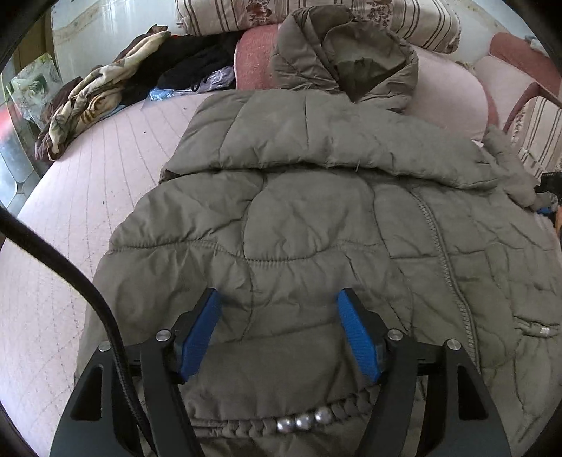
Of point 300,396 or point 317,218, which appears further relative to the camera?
point 317,218

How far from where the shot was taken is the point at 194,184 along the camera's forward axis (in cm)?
16.1

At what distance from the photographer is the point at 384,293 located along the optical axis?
0.110 metres

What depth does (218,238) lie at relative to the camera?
0.430 feet

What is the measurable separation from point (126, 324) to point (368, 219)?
0.171 meters

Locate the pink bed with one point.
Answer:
(87, 218)

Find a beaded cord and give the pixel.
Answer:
[301,422]

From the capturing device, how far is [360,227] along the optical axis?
0.467ft

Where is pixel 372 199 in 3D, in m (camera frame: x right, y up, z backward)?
(0.076, 0.030, -0.166)

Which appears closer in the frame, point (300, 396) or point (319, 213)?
point (300, 396)

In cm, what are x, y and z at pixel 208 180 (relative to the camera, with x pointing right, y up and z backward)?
(-5.8, 4.5, -16.6)

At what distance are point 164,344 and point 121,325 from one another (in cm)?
4.9

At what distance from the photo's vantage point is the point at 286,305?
0.353 feet

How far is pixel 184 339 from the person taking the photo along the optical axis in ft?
0.227

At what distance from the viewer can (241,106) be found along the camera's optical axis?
0.690 feet

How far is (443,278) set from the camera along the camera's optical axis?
119 millimetres

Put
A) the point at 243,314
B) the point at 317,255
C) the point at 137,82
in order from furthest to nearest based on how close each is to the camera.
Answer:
1. the point at 137,82
2. the point at 317,255
3. the point at 243,314

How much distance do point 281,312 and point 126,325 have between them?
0.087 meters

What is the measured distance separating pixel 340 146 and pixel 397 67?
1.115 feet
